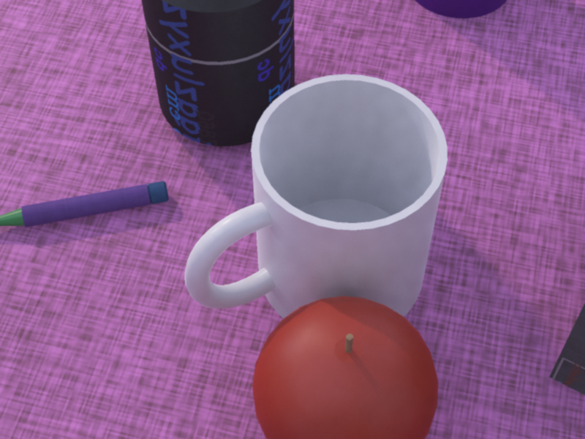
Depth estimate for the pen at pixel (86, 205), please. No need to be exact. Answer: around 47 centimeters
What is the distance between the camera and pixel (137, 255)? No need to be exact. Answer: around 47 centimeters
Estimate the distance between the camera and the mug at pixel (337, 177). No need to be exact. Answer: around 46 centimeters
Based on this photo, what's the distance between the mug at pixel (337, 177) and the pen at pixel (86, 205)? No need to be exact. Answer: around 12 centimeters
